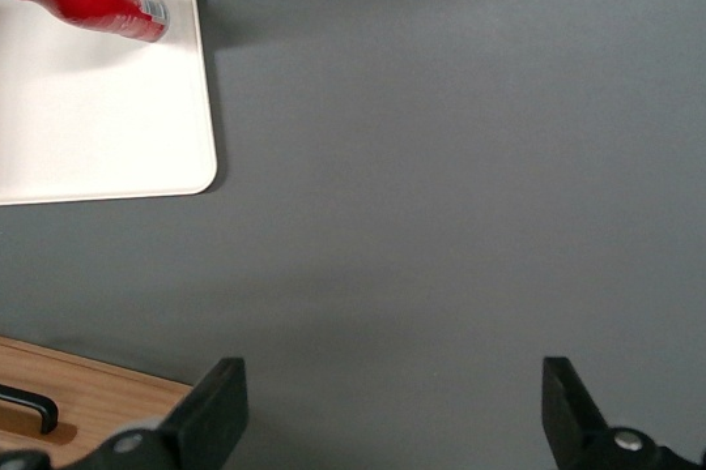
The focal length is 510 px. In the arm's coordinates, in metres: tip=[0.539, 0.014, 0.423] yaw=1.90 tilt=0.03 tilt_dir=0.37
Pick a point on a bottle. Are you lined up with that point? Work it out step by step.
Bottle: at (93, 3)
Going straight down, the gripper lands at: (413, 181)
Error right in the picture ≈ -0.271 m
Error up in the picture ≈ 0.177 m
Picture right, in the arm's axes = (cos(yaw), sin(yaw)) = (cos(1.90), sin(1.90)) = (-0.323, 0.946)
Picture up, in the arm's axes = (-sin(yaw), cos(yaw)) = (-0.946, -0.323)
Move = error right × picture right + error up × picture up = -0.271 × (-0.323, 0.946) + 0.177 × (-0.946, -0.323) = (-0.080, -0.314) m
Target = tip + move = (0.539, 0.014) + (-0.080, -0.314) = (0.459, -0.300) m
Length of the move = √((-0.080)² + (-0.314)²) = 0.324 m
Lined up (within 0.02 m)? 0.324 ≥ 0.02, so no
